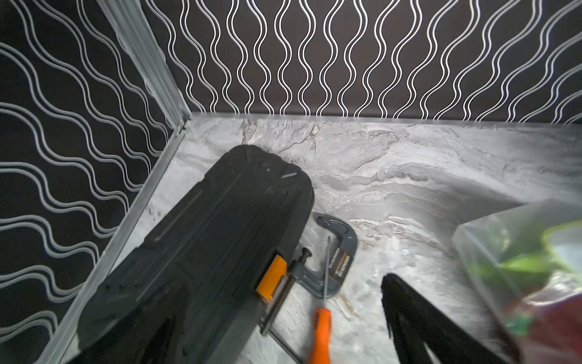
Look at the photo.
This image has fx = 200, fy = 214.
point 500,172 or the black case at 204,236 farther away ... point 500,172
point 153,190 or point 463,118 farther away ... point 463,118
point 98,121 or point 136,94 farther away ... point 136,94
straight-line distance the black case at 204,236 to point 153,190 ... 218 mm
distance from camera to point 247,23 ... 353 mm
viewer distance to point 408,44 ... 344 mm
